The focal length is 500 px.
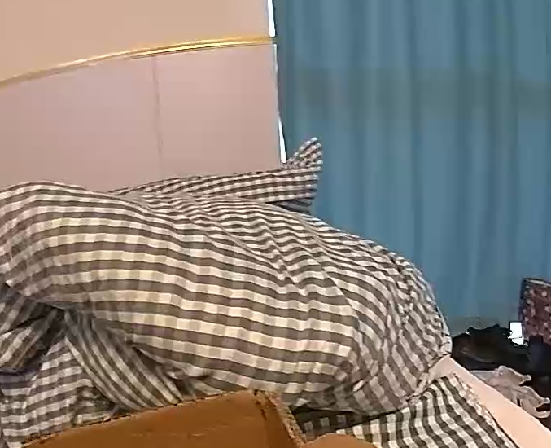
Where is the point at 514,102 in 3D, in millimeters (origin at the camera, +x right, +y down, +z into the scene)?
(823, -476, 1625)

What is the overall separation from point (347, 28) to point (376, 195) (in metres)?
0.54

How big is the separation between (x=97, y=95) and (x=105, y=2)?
0.27 m

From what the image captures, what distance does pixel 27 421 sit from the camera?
542mm

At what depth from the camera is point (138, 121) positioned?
53.68 inches

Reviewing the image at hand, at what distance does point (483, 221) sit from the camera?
67.84 inches

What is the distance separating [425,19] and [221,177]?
947 mm

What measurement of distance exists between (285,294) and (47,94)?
1.17 metres

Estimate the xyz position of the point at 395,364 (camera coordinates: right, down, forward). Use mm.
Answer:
(120, 137, 475)

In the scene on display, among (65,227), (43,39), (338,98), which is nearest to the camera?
(65,227)

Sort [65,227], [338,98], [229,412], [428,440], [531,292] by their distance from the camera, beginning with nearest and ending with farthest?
[229,412] < [65,227] < [428,440] < [338,98] < [531,292]

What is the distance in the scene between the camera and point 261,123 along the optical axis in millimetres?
1423

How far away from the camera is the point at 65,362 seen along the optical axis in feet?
1.81

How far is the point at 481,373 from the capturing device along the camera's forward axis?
1.56 metres

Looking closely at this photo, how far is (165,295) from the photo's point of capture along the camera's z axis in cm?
41.0

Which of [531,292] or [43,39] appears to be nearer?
[43,39]

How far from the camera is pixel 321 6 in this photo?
4.686 feet

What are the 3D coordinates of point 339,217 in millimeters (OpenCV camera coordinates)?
(201, -24, 1589)

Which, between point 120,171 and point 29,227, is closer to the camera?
point 29,227

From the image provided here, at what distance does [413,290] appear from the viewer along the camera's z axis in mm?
531

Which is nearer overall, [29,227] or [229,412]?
[229,412]

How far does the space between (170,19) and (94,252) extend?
108.5 centimetres

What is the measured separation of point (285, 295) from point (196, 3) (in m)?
1.15
